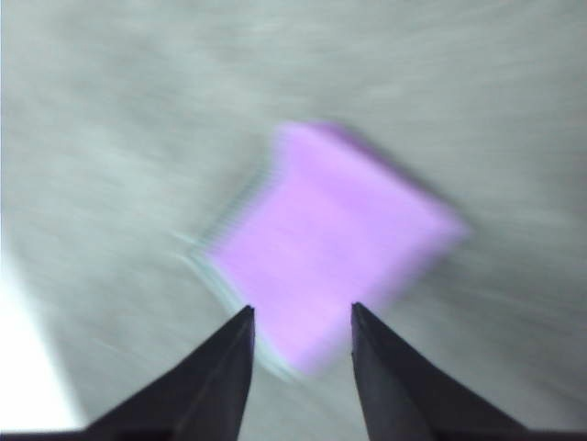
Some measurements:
**Is the gap between the camera and the point at column 34, row 325 smaller than 80 cm? True or false?**
true

**Is the gap between the camera and the point at column 356, row 396 smaller than 10 cm? True or false?**
false

**Is the gap between the camera and the point at column 526, row 119 smaller than 50 cm? True or false?**
true

**Is the gap between the camera and the point at column 62, row 91 smaller than 100 cm? True or false?**
true

**Is the gap between the camera and the point at column 160, row 177 smaller than 20 cm? True or false?**
false

**Is the gap between the camera and the point at column 182, row 111 smaller than 50 cm? True or false?**
true

**How far is it from the point at column 182, row 111 over to the point at column 529, row 388?**
about 30.1 cm

